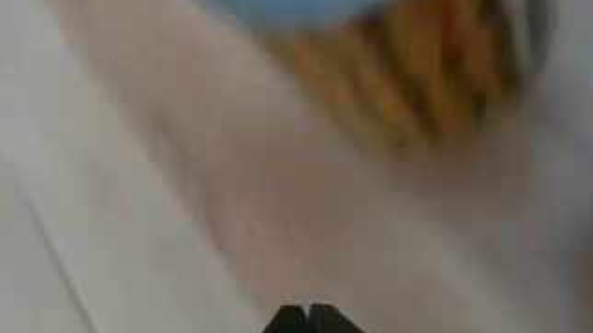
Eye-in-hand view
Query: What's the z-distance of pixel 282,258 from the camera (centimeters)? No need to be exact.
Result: About 14 cm from the camera.
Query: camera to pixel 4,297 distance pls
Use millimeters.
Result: 181 mm.
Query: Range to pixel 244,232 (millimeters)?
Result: 151 mm, roughly.
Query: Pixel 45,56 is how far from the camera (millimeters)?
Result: Roughly 209 mm from the viewpoint.
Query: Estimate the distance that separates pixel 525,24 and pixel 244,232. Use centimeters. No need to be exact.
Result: 8 cm
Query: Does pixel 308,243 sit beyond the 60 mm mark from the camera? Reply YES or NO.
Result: YES.
